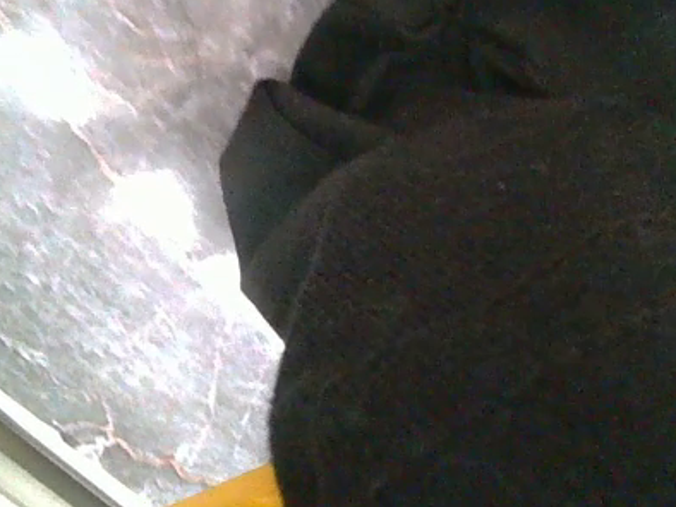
what is distance of the spot at column 114, row 389 to the camera
In centimeters, please. Reply in plain English.
I'd estimate 14.5cm.
Checking: how far is the spot at column 577, row 53 from my camera right now, in centimeters? Reply in plain English.
I'd estimate 12.2cm.
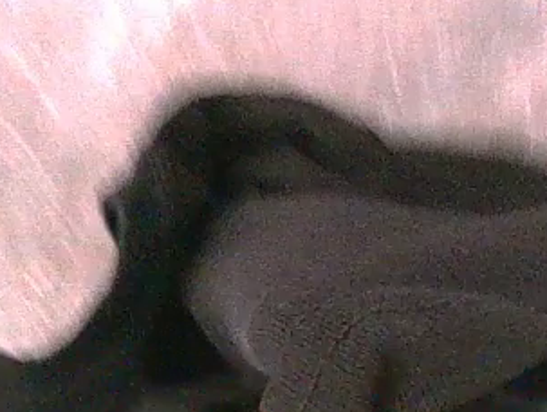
what is distance of the spot at column 208, row 29 to the camera
In centimeters, please. Reply in plain English.
I'd estimate 35.7cm.
Checking: how far is the spot at column 42, row 163 from my camera right now, in centimeters? Reply in plain English.
I'd estimate 46.2cm.
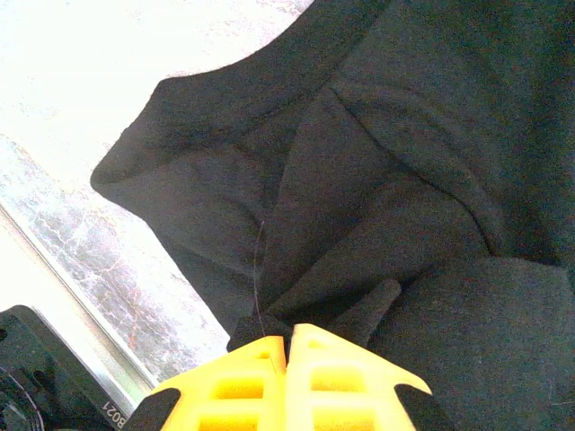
what is distance of the spot at column 296, row 142 to the camera
In centimeters, please. Reply in plain English.
I'd estimate 15.5cm.
Checking: how far is the spot at column 487, row 256 from my camera right now, in centimeters? Reply in plain English.
I'd estimate 15.6cm.
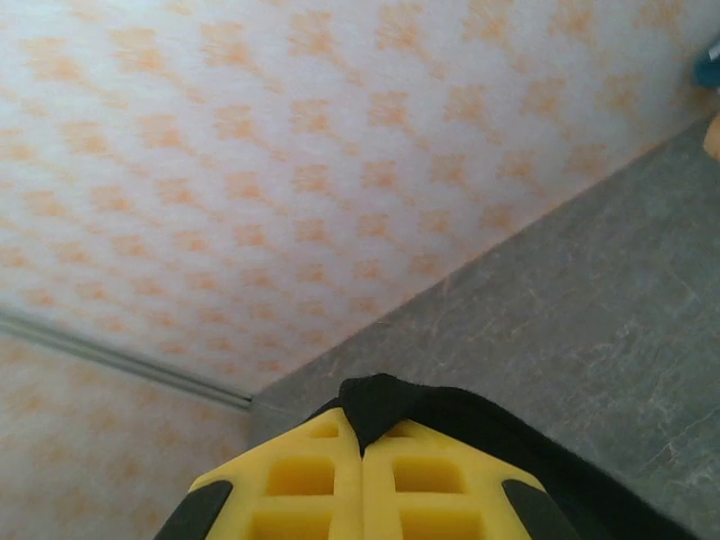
what is distance of the spot at column 690, row 426 to the camera
In centimeters, please. Reply in plain English.
I'd estimate 41.1cm.
Checking: how far is the spot at column 259, row 209 from my camera right now, in centimeters? Reply in plain English.
I'd estimate 63.3cm.
